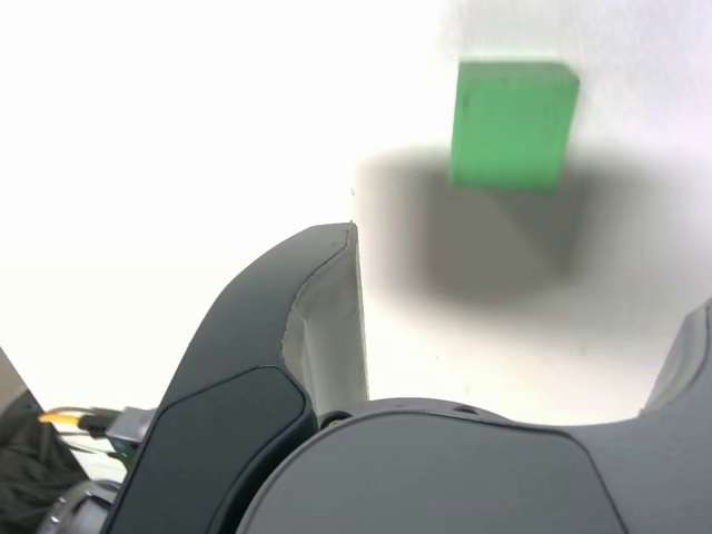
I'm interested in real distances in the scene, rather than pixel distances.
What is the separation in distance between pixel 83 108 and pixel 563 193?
0.246 meters

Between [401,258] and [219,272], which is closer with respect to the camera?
[401,258]

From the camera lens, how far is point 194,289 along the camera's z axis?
0.286m

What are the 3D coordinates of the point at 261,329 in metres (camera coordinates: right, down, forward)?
(-0.017, 0.012, 0.081)

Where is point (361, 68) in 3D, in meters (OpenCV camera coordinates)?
(0.004, -0.086, 0.188)

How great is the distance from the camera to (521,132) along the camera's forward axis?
15.2 cm

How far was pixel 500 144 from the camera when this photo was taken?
15.5 cm

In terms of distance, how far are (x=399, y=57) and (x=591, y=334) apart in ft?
0.582

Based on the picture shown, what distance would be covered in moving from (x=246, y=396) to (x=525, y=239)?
0.182 m

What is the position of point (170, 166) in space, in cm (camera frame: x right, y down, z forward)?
(-9.9, -5.5, 23.6)

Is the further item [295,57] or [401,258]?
[401,258]

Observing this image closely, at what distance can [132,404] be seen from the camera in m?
0.382

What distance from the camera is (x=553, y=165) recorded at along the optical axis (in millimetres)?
155

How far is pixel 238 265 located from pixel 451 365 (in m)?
0.147

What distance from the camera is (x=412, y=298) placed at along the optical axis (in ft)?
0.825

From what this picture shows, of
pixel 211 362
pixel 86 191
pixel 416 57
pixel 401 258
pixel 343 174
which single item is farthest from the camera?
pixel 86 191

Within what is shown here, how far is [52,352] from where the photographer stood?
1.189 ft

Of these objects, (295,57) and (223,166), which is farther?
(223,166)

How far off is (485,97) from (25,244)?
0.311 meters

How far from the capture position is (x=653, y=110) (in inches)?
6.81

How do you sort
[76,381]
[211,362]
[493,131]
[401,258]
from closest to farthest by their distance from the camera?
[211,362] < [493,131] < [401,258] < [76,381]

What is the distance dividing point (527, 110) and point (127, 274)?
262mm

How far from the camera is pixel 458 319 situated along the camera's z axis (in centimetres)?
25.3
